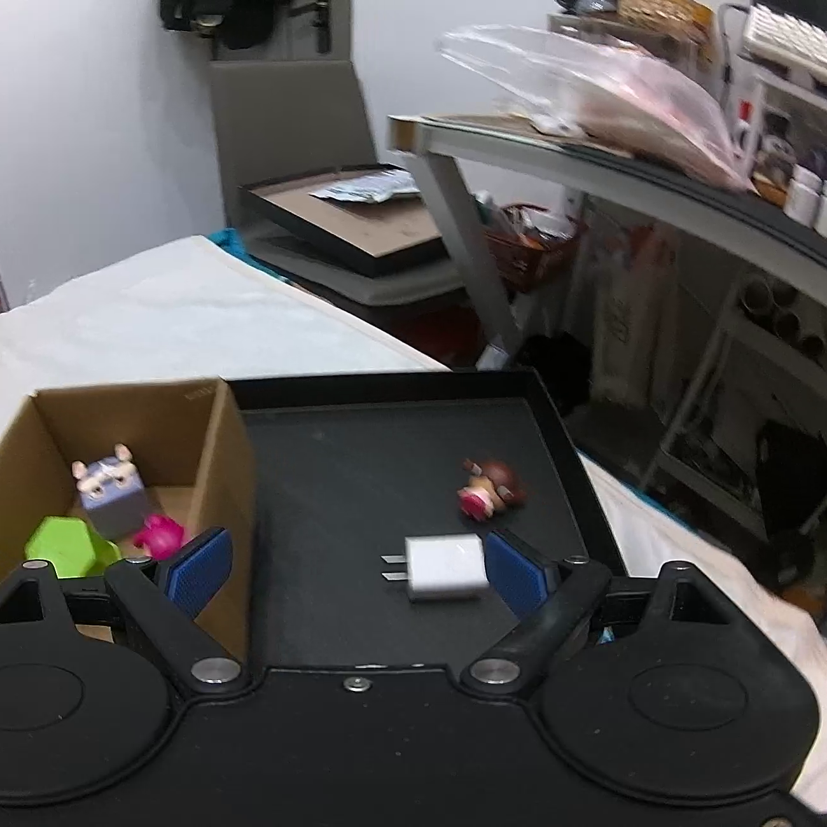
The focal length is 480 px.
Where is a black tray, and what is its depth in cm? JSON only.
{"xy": [359, 460], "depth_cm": 34.5}
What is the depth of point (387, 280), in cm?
62.4
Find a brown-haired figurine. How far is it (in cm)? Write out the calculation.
Position in the image: (493, 486)
Opposite edges: (491, 517), (492, 460)
Span in pixels = sqrt((492 - 491)**2 + (517 - 460)**2) = 57 px
Real span ~ 3.8 cm
Distance from the camera = focal length * real span / span in pixels = 480 * 3.8 / 57 = 32.0 cm
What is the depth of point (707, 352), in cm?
47.7
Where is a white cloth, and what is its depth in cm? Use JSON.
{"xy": [175, 311], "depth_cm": 53.7}
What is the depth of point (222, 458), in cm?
23.5
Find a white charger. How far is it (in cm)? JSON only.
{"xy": [444, 567], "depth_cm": 25.9}
